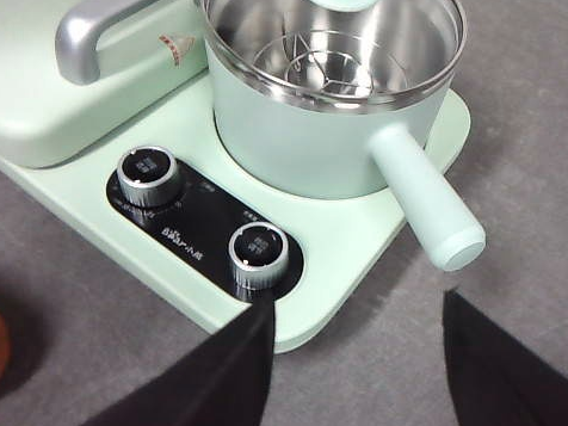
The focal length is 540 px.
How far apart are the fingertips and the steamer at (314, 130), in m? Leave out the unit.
0.183
